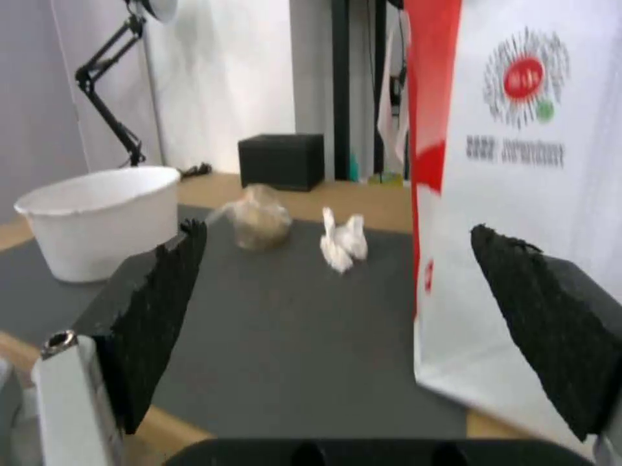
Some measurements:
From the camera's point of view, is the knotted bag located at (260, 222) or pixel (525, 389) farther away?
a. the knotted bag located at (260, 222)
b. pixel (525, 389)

a

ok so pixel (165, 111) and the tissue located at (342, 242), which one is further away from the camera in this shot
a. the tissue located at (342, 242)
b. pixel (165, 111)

b

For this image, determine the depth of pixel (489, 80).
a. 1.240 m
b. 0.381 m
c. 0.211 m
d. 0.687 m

c

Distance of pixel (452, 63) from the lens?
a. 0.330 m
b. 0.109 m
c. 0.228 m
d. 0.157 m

c

